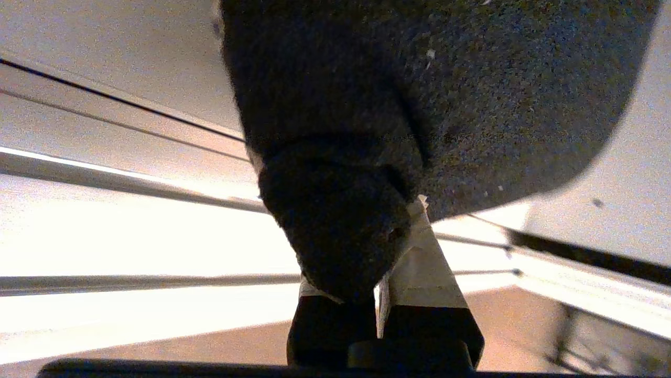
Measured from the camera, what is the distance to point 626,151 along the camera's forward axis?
0.512 m

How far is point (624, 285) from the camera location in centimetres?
46.7

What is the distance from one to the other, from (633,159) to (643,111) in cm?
7.1

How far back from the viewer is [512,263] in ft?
1.936

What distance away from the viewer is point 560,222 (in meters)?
0.562

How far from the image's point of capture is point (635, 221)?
0.498 meters

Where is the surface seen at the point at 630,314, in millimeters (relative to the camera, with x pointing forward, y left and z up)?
(495, -431, -178)

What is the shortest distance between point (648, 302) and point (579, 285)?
0.253ft

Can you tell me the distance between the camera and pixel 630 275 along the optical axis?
1.615ft

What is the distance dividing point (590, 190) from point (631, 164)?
0.062 meters

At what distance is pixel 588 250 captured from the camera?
1.743 ft

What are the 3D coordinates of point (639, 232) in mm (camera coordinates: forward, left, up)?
(494, -444, -58)

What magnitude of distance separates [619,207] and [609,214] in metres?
0.016

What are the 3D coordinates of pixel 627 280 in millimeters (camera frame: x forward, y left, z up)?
(470, -405, -121)

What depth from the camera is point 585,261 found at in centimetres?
53.3

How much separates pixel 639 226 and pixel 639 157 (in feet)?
0.332

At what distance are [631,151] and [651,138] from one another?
2.9cm

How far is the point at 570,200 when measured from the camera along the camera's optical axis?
0.555 m
